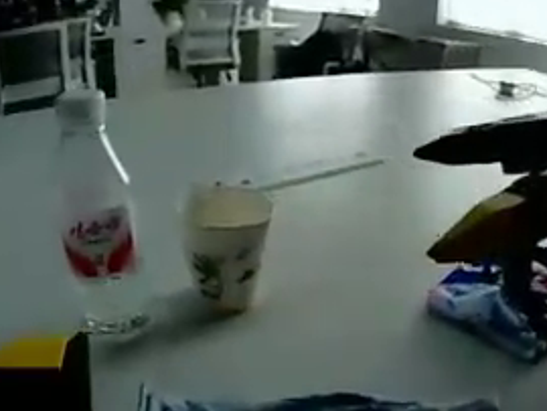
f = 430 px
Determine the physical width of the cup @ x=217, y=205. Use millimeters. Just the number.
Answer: 55
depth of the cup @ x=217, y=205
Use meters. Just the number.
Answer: 0.33
